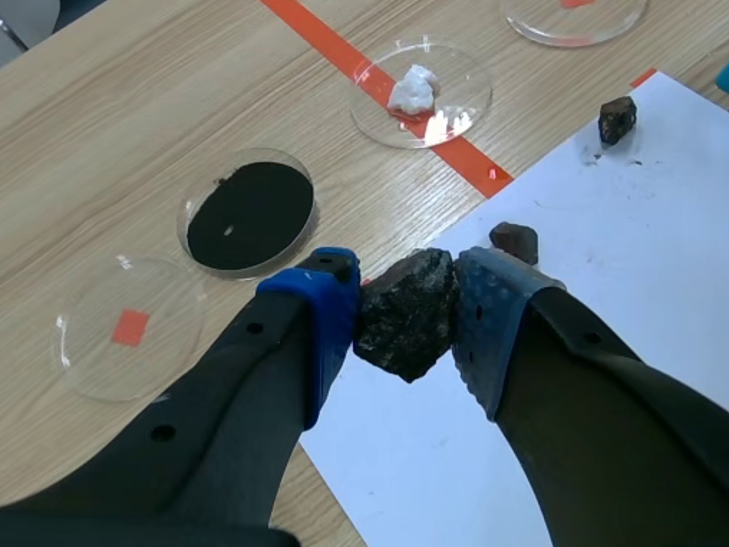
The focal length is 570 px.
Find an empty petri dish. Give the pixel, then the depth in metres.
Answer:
(134, 328), 0.324 metres

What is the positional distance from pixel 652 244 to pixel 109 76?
39.6 centimetres

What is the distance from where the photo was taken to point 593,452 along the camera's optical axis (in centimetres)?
9.0

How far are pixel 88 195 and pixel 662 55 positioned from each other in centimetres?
38.1

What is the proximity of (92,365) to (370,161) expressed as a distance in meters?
0.204

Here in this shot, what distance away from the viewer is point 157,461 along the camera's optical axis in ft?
0.225

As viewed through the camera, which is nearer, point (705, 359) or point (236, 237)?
point (705, 359)

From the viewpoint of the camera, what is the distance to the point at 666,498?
0.245 ft

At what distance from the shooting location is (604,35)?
1.192 ft

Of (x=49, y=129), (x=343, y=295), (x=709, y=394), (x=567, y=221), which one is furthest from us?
(x=49, y=129)

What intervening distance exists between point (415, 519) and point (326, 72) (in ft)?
0.951

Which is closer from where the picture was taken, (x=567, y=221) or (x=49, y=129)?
(x=567, y=221)

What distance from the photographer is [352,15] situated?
1.357 feet

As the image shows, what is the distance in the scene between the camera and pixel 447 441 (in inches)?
10.51

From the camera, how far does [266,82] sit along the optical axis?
397mm

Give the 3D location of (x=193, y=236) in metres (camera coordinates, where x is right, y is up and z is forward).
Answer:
(-0.106, 0.023, 0.343)

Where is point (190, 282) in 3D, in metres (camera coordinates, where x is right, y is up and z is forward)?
(-0.104, -0.005, 0.331)

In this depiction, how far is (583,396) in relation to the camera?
92mm
